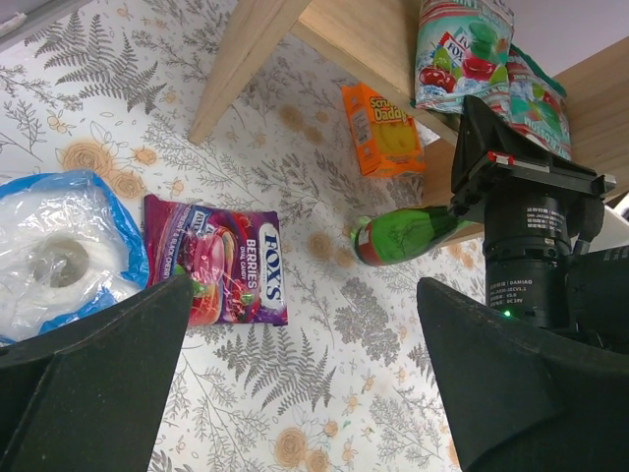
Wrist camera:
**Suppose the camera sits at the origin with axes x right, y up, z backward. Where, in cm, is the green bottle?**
(11.9, 0.7, -46.5)

